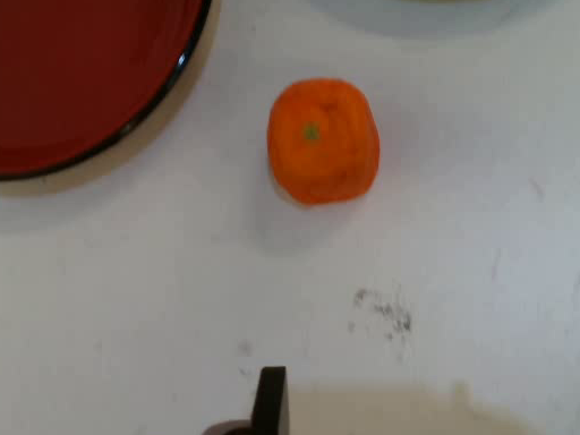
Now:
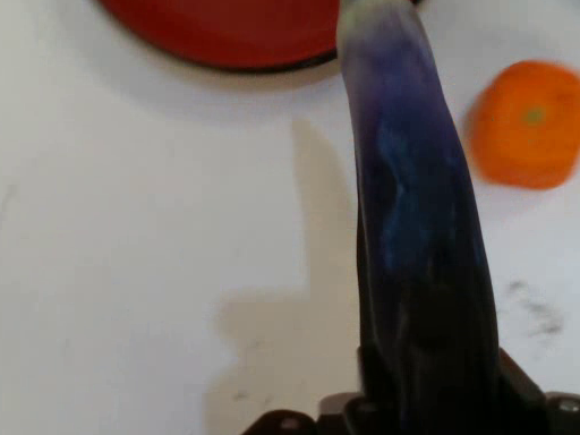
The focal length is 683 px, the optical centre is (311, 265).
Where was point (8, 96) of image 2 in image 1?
out of view
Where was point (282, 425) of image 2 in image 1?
on the gripper
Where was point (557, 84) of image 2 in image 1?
[322, 97]
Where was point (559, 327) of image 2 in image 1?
[410, 322]
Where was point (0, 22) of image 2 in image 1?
out of view
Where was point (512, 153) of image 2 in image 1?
[303, 172]
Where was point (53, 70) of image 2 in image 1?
out of view
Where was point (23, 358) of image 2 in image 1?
out of view
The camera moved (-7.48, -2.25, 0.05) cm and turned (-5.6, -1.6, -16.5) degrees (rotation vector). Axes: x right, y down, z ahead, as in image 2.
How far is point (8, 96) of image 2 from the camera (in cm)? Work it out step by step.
Match in image 1: out of view, so can't triangulate
Depth ~ 43.4 cm
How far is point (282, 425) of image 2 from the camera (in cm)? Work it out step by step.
Match in image 1: it moves with the camera, so can't triangulate
Depth ~ 13.5 cm
